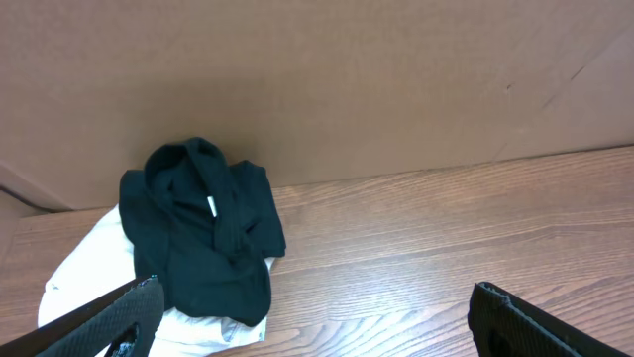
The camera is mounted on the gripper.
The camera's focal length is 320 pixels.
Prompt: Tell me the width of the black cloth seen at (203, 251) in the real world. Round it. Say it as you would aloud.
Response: nineteen centimetres

